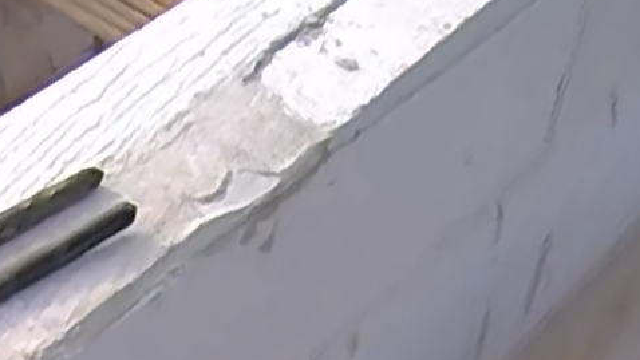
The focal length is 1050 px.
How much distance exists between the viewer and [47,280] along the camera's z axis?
1.721 ft

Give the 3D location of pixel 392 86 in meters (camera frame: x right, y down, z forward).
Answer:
(0.044, -0.057, 0.641)

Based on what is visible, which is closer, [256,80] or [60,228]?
[60,228]

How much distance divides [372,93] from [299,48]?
61mm

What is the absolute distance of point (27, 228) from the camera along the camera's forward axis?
54.2cm

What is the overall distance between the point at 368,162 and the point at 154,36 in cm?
15.8

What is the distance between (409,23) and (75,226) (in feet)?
0.838

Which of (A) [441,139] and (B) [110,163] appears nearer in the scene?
(B) [110,163]

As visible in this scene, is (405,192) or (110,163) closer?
(110,163)

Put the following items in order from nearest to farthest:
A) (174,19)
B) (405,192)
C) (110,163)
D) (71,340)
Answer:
(71,340) → (110,163) → (174,19) → (405,192)

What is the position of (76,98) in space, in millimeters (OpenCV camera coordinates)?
(-146, -49, 622)

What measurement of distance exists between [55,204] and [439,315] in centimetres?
43.0

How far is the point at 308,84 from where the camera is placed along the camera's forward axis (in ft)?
2.078

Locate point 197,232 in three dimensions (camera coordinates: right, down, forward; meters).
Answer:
(-0.066, 0.028, 0.564)

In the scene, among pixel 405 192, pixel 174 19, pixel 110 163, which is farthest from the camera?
pixel 405 192

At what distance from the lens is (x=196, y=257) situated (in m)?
0.566

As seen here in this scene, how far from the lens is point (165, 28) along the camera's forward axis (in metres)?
0.663

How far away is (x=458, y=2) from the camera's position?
678 mm

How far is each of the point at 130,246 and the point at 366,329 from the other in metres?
0.320

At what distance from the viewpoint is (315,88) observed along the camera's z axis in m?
0.632

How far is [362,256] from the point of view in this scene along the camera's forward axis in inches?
29.78

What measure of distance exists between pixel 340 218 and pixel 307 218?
4.9 centimetres

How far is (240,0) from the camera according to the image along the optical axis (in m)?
0.682
